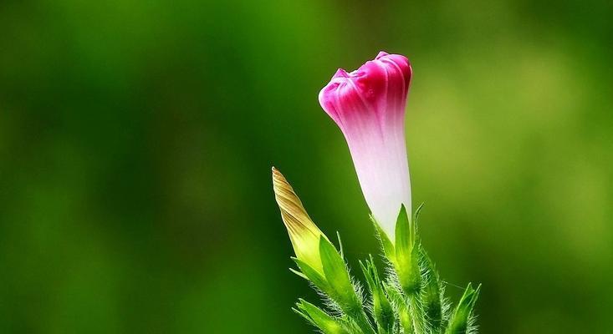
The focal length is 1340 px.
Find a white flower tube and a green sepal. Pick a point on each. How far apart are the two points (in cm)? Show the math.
White flower tube: at (375, 130), depth ~ 27.8 cm
Green sepal: at (407, 254), depth ~ 27.6 cm
Gap in the image plane ~ 2.6 cm
Depth gap = 27.8 - 27.6 = 0.2 cm
Distance = sqrt(gap in the image plane**2 + depth gap**2) = sqrt(2.6**2 + 0.2**2) = 2.6 cm
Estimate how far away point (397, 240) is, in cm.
27.6
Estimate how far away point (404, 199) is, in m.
0.28
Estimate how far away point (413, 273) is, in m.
0.28
